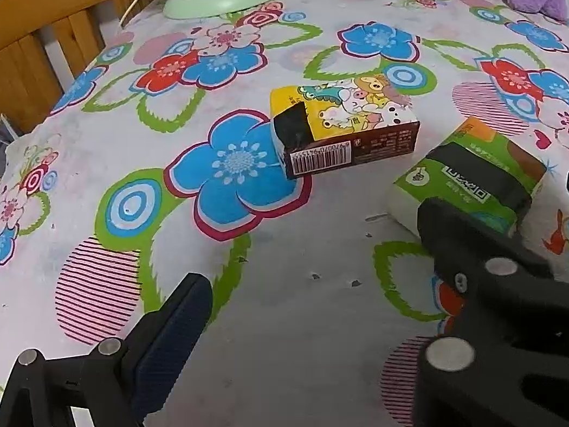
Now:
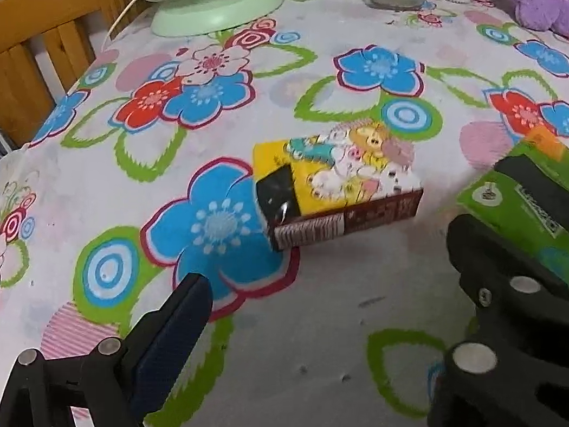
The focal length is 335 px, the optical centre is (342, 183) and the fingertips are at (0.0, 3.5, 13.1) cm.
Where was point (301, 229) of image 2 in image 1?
[314, 154]
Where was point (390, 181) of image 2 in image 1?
[390, 114]
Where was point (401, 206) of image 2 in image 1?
[401, 137]
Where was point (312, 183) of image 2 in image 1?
[323, 117]
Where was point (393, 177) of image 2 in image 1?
[393, 111]
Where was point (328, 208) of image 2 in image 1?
[337, 135]
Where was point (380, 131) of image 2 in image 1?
[380, 79]
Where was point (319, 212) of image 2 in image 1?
[329, 139]
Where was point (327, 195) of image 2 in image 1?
[336, 125]
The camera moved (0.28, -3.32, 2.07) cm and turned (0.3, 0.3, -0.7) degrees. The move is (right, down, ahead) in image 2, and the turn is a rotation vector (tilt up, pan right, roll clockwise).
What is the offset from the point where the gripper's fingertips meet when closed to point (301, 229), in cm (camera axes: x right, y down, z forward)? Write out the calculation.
Same point in image 1: (314, 154)
Lens distortion: small
Without the rotation = (314, 154) rotated by (-0.3, -0.3, 0.7) degrees = (313, 155)
Disparity in y = 155 − 229 = -74 px
Pixels from centre = 155 − 183 = -28 px
Depth = (focal length × move down − pixels from centre × move ahead) / disparity = (335 × (-3.32) − (-28) × 2.07) / (-74) = (-1112.2 − (-57.96)) / (-74) = -1054.24 / (-74) = 14.2 cm
Right of the camera = (x − centre x) × depth / focal length = (301 − 342) × 14.2 / 335 = -1.7 cm
Down from the camera = (y − centre y) × depth / focal length = (229 − 183) × 14.2 / 335 = 1.9 cm
Offset = (right, down, depth) − fingertips = (-1.7, 1.9, 14.2) − (0.0, 3.5, 13.1) = (-1.7, -1.6, 1.1) cm
Would the fingertips close on that exact spot? no
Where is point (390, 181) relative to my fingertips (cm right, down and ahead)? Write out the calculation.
Same point in image 1: (390, 114)
Lens distortion: small
Without the rotation = (390, 114) rotated by (-0.3, -0.3, 0.7) degrees = (389, 116)
Disparity in y = 116 − 181 = -65 px
Pixels from centre = 116 − 183 = -67 px
Depth = (focal length × move down − pixels from centre × move ahead) / disparity = (335 × (-3.32) − (-67) × 2.07) / (-65) = (-1112.2 − (-138.69)) / (-65) = -973.51 / (-65) = 15.0 cm
Right of the camera = (x − centre x) × depth / focal length = (390 − 342) × 15.0 / 335 = 2.1 cm
Down from the camera = (y − centre y) × depth / focal length = (181 − 183) × 15.0 / 335 = -0.1 cm
Offset = (right, down, depth) − fingertips = (2.1, -0.1, 15.0) − (0.0, 3.5, 13.1) = (2.1, -3.6, 1.9) cm
Would the fingertips close on that exact spot? no
